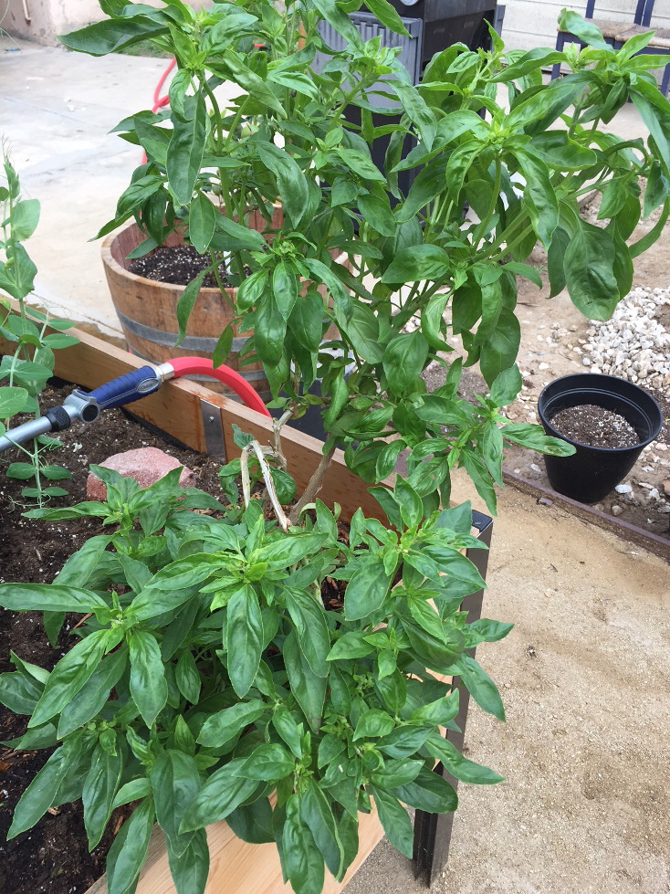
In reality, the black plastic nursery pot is 0.27 m wide.
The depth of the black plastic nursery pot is 2.67 m.
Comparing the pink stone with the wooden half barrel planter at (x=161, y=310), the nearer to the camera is the pink stone.
